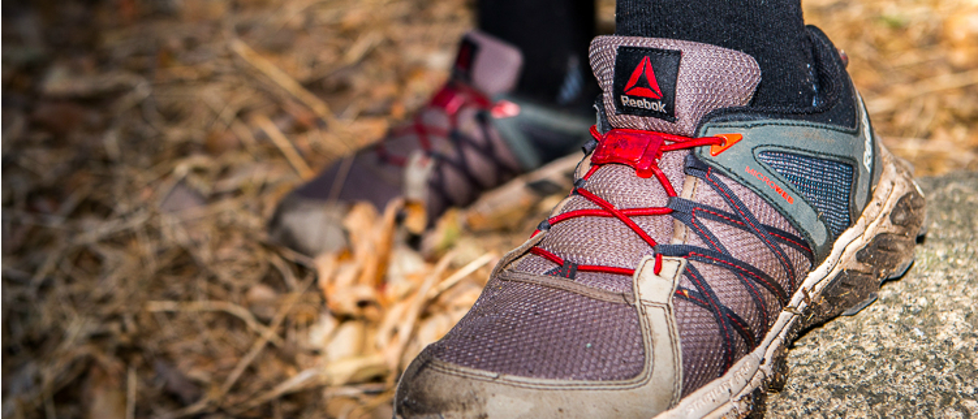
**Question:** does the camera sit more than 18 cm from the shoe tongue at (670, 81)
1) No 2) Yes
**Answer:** 2

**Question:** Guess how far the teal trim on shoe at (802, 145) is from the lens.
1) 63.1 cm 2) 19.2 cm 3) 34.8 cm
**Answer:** 3

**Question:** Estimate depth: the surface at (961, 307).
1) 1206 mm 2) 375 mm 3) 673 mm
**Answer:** 2

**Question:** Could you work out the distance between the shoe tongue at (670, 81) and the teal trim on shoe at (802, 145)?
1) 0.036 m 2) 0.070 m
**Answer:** 2

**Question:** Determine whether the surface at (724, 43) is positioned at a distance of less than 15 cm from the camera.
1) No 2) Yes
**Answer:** 1

